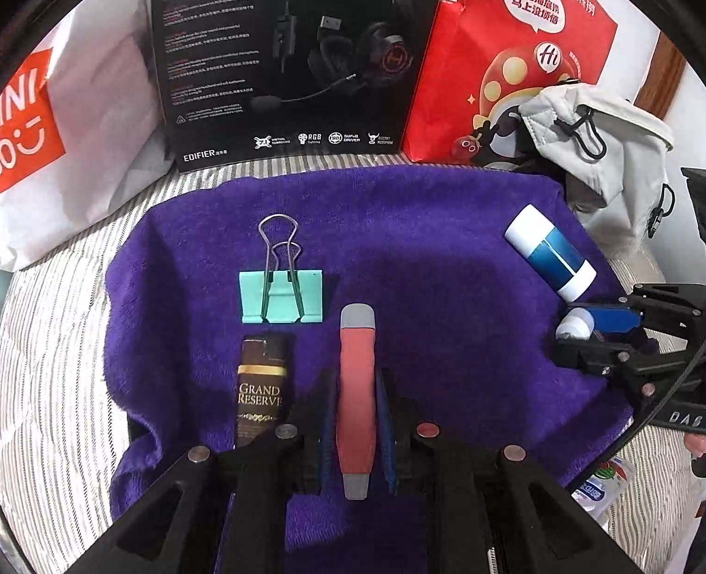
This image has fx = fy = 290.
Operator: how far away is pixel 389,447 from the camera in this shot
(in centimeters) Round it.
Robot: 7
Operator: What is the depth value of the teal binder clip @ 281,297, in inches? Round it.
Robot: 5
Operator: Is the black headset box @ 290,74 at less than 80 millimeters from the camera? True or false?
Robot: False
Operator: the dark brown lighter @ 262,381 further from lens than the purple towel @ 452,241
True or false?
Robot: False
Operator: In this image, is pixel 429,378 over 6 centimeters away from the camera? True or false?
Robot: True
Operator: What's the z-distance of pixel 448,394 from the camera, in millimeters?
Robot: 133
